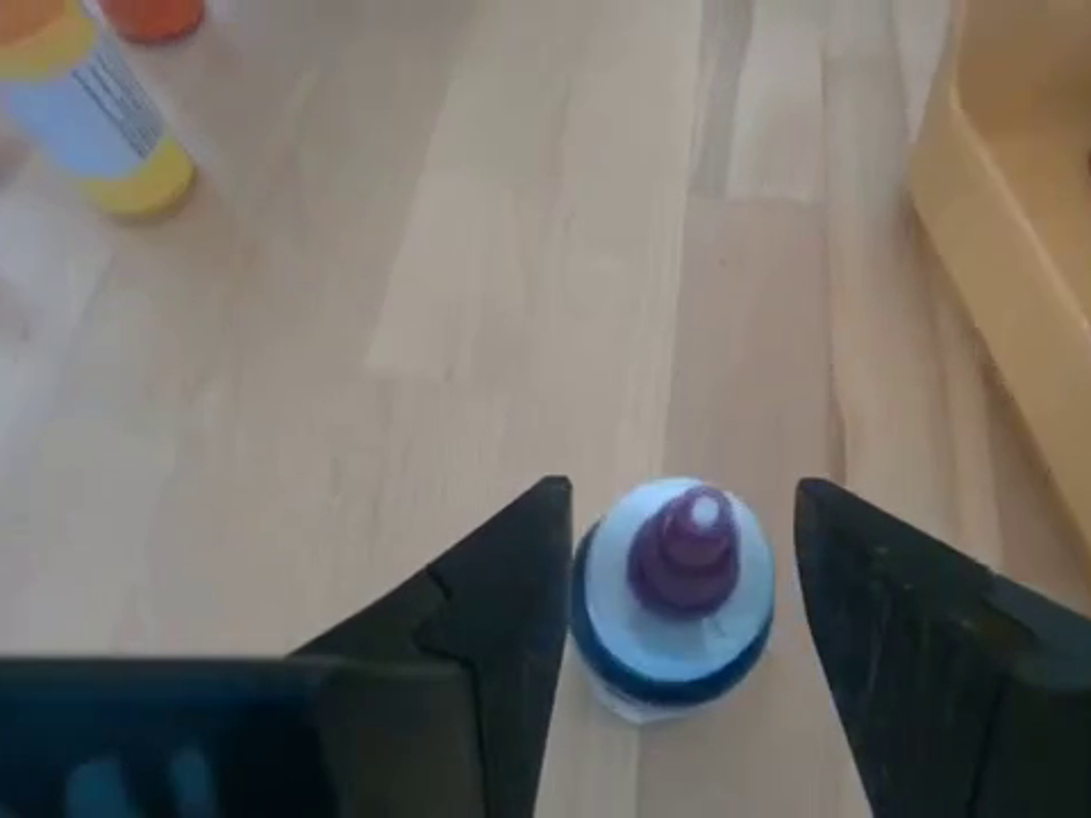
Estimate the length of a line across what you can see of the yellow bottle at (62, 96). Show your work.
Physical span: about 3.5 cm
Opposite edges: (24, 131), (118, 46)
Apparent span = sqrt((118 - 24)^2 + (131 - 46)^2) = 127 px
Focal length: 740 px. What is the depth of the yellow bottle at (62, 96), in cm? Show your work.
Depth = focal length * physical span / apparent span = 740 * 3.5 / 127 = 20.4 cm
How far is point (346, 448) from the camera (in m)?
0.203
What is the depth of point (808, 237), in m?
0.234
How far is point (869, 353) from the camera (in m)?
0.216
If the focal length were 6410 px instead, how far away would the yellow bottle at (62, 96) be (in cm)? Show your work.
Depth = focal length * physical span / apparent span = 6410 * 3.5 / 127 = 176.7 cm
